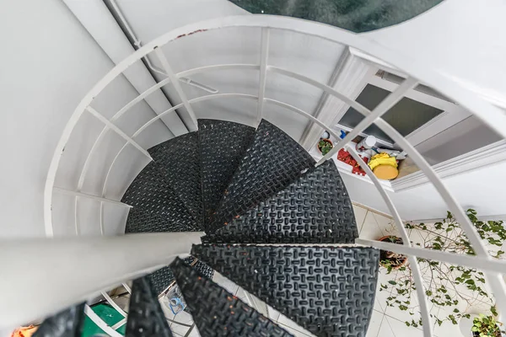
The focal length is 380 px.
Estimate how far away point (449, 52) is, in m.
1.271
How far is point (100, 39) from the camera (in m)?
1.612
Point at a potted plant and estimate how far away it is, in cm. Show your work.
Position in the image: (444, 273)
Opposite edges: (405, 322), (499, 221)
Apparent size = √((499 - 405)² + (322 - 221)²) = 138 px
True size ≈ 81.4 cm
Distance = focal length · true size / apparent size = 380 · 81.4 / 138 = 224.1 cm
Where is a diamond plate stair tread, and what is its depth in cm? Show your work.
Position in the image: (297, 214)
Opposite edges: (202, 241), (349, 199)
Apparent size = √((349 - 202)² + (241 - 199)²) = 153 px
True size ≈ 63.7 cm
Distance = focal length · true size / apparent size = 380 · 63.7 / 153 = 158.2 cm
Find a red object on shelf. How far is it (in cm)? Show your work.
Position in the image: (352, 162)
Opposite edges: (338, 152), (364, 171)
Apparent size = √((364 - 338)² + (171 - 152)²) = 32 px
True size ≈ 18.9 cm
Distance = focal length · true size / apparent size = 380 · 18.9 / 32 = 224.4 cm
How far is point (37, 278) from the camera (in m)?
0.663
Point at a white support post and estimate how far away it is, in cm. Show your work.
Position in the image: (373, 116)
Opposite edges: (316, 165), (414, 79)
Apparent size = √((414 - 316)² + (165 - 79)²) = 130 px
True size ≈ 40.6 cm
Distance = focal length · true size / apparent size = 380 · 40.6 / 130 = 118.7 cm
